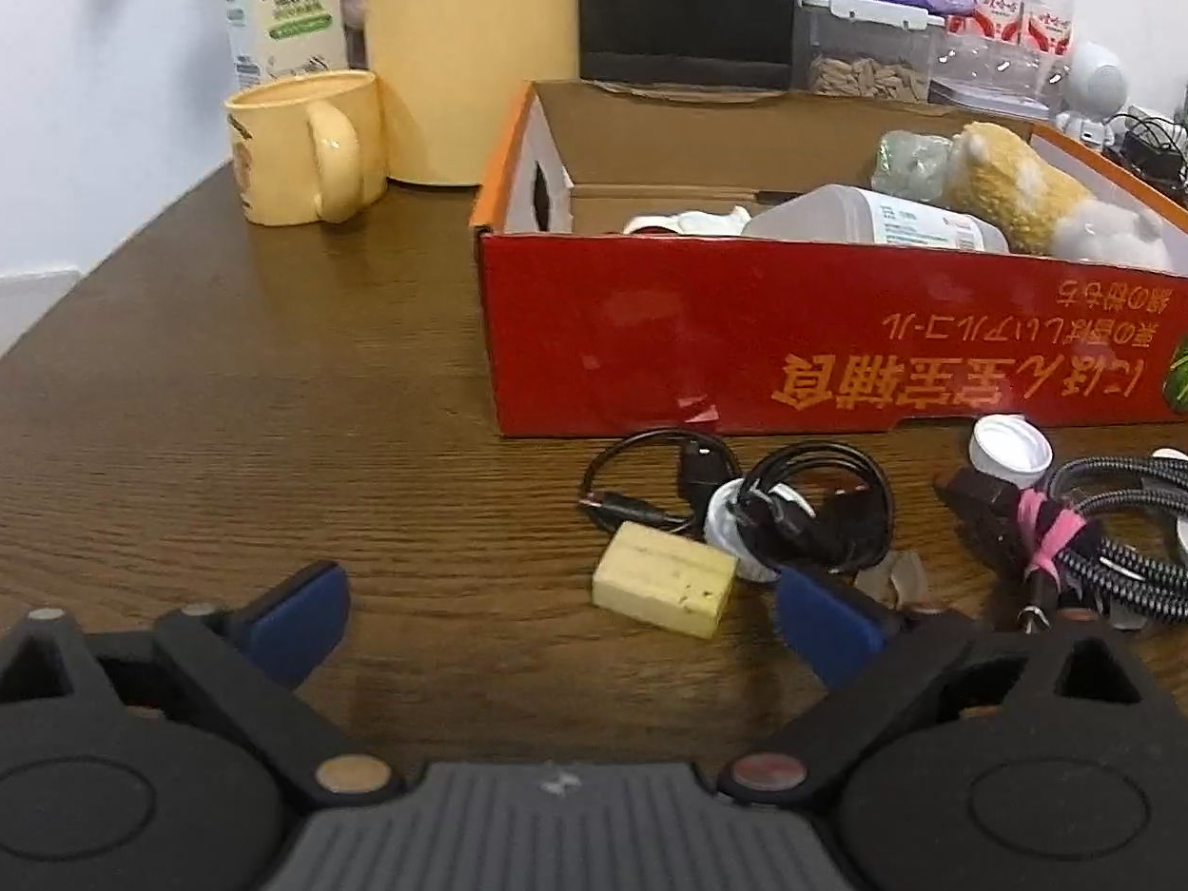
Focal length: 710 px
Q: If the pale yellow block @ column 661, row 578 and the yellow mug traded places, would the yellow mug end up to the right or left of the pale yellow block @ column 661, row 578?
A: Right
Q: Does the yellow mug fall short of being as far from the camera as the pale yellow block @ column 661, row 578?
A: No
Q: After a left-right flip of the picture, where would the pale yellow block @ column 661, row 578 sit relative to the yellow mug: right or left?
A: Left
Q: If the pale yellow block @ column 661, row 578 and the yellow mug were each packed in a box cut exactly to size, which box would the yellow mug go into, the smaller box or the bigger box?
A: The bigger box
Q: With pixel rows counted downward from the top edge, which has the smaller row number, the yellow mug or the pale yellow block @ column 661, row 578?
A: The yellow mug
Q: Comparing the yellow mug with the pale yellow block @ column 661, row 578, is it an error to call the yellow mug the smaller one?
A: Yes
